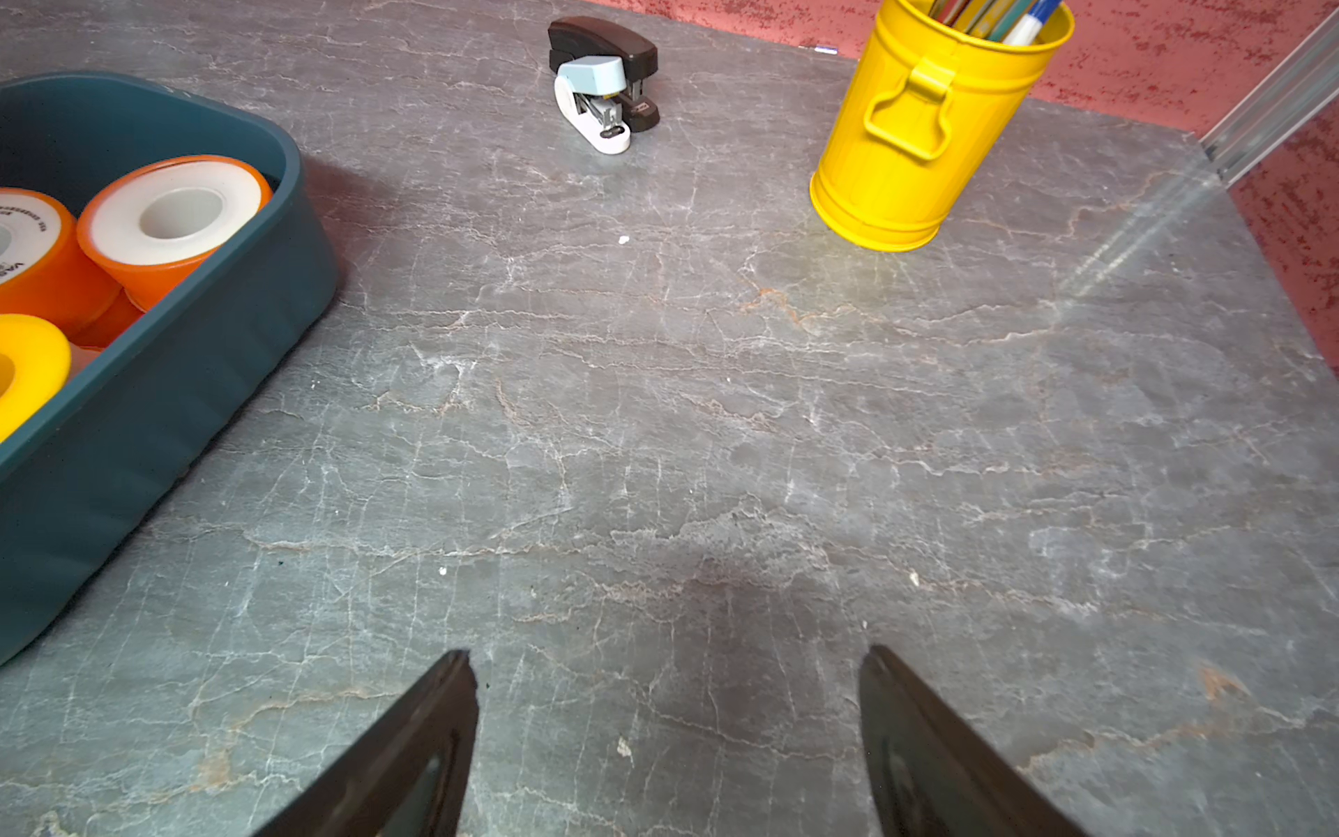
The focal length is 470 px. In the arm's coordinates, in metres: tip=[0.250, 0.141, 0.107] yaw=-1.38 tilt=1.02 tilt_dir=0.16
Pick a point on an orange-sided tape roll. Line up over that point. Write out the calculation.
Orange-sided tape roll: pixel (164, 216)
Spot straight below the gripper: (649, 699)
Error right in the image: about -0.222 m
Error up in the image: about 0.170 m
Image right, in the arm's axes = (cos(yaw), sin(yaw)) = (cos(-1.38), sin(-1.38)) = (0.190, -0.982)
Image up, in the arm's axes = (-sin(yaw), cos(yaw)) = (0.982, 0.190)
Move = error right * image right + error up * image up = -0.222 * (0.190, -0.982) + 0.170 * (0.982, 0.190) = (0.125, 0.250) m
Goal = tip + move = (0.250, 0.141) + (0.125, 0.250) = (0.375, 0.391) m
Distance to move = sqrt(0.125^2 + 0.250^2) = 0.280 m
Already lined up (within 0.02 m)? 0.280 >= 0.02, so no
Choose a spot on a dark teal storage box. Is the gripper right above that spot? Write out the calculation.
Dark teal storage box: pixel (239, 298)
Spot straight below the gripper: (649, 699)
Error right in the image: about -0.173 m
Error up in the image: about 0.129 m
Image right, in the arm's axes = (cos(yaw), sin(yaw)) = (cos(-1.38), sin(-1.38)) = (0.190, -0.982)
Image up, in the arm's axes = (-sin(yaw), cos(yaw)) = (0.982, 0.190)
Move = error right * image right + error up * image up = -0.173 * (0.190, -0.982) + 0.129 * (0.982, 0.190) = (0.094, 0.194) m
Goal = tip + move = (0.250, 0.141) + (0.094, 0.194) = (0.344, 0.335) m
Distance to move = sqrt(0.094^2 + 0.194^2) = 0.216 m
Lined up (within 0.02 m)? 0.216 >= 0.02, so no
